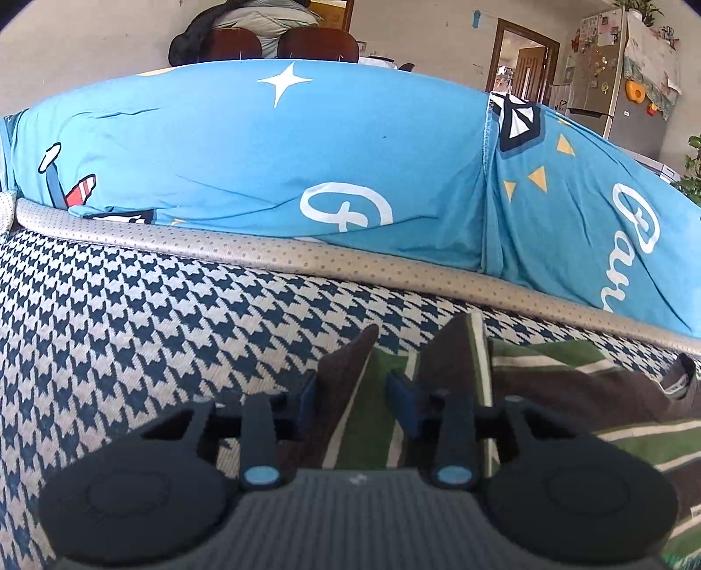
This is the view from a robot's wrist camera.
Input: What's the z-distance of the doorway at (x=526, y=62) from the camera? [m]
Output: About 3.143 m
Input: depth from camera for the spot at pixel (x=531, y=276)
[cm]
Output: About 26.1 cm
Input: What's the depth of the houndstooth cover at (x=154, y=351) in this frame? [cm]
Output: About 16.6 cm
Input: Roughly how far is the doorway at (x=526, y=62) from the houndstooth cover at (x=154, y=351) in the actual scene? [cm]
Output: About 511.7 cm
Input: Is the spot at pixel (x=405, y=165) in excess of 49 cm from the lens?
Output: Nope
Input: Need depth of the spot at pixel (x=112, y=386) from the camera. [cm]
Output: About 14.1 cm
